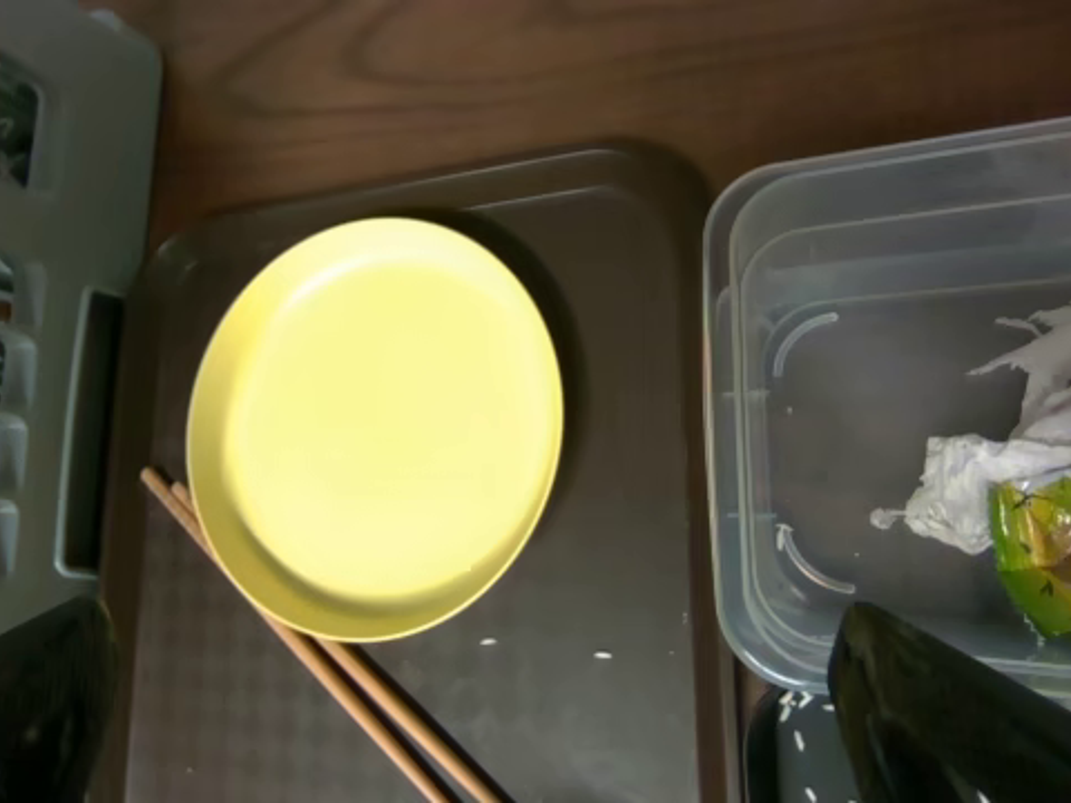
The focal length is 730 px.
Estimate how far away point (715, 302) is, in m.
0.189
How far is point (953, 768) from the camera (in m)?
0.073
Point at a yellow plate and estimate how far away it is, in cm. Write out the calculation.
Position in the image: (378, 409)
Endpoints: (374, 219), (374, 639)
Apparent size = 639 - 219 = 420 px
Actual size ≈ 18.6 cm
Distance from the camera = focal length · actual size / apparent size = 730 · 18.6 / 420 = 32.3 cm
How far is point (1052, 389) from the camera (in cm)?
23.0
